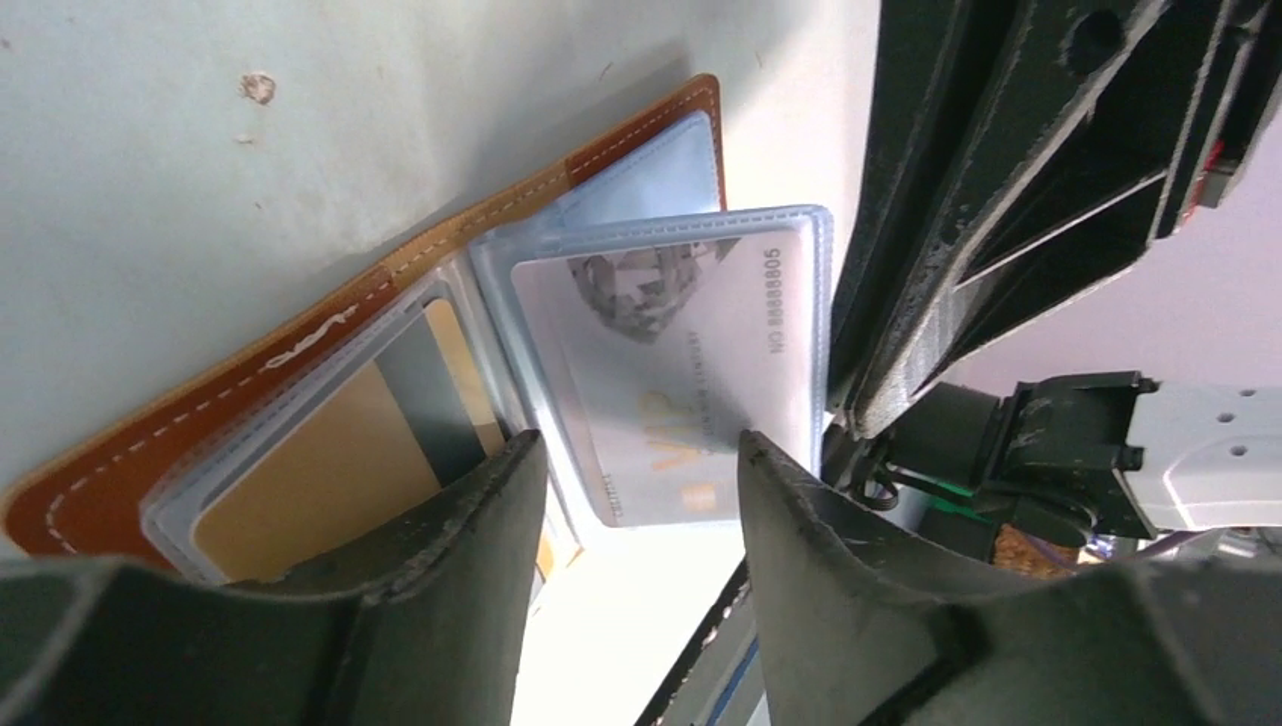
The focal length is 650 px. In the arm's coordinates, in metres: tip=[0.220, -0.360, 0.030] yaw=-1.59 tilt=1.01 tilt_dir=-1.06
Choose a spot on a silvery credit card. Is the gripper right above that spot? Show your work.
Silvery credit card: pixel (661, 321)
Where the gripper would land: (637, 442)
Gap right in the image: about -0.005 m (as if seen from straight overhead; perspective puts the point's pixel right of the landing spot)
Gap up in the image: about 0.034 m
Image right, in the arm's axes = (cos(yaw), sin(yaw)) = (cos(-1.59), sin(-1.59)) = (-0.019, -1.000)
Image up, in the arm's axes = (-sin(yaw), cos(yaw)) = (1.000, -0.019)
Move = gap right * image right + gap up * image up = -0.005 * (-0.019, -1.000) + 0.034 * (1.000, -0.019) = (0.034, 0.004) m
Goal = tip + move = (0.220, -0.360) + (0.034, 0.004) = (0.254, -0.356) m
Distance to move = sqrt(0.034^2 + 0.004^2) = 0.034 m
Lined up (within 0.02 m)? 0.034 >= 0.02, so no
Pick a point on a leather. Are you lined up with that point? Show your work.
Leather: pixel (73, 499)
Where the gripper would land: (637, 442)
Gap right in the image: about -0.091 m
Gap up in the image: about 0.030 m (as if seen from straight overhead; perspective puts the point's pixel below the landing spot)
Image right, in the arm's axes = (cos(yaw), sin(yaw)) = (cos(-1.59), sin(-1.59)) = (-0.019, -1.000)
Image up, in the arm's axes = (-sin(yaw), cos(yaw)) = (1.000, -0.019)
Move = gap right * image right + gap up * image up = -0.091 * (-0.019, -1.000) + 0.030 * (1.000, -0.019) = (0.032, 0.090) m
Goal = tip + move = (0.220, -0.360) + (0.032, 0.090) = (0.252, -0.270) m
Distance to move = sqrt(0.032^2 + 0.090^2) = 0.096 m
Lined up (within 0.02 m)? 0.096 >= 0.02, so no
